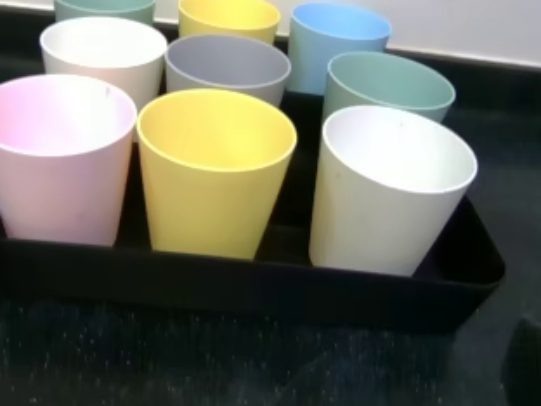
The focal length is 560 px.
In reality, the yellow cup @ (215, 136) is 63mm wide.
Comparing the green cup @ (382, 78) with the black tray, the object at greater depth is the green cup.
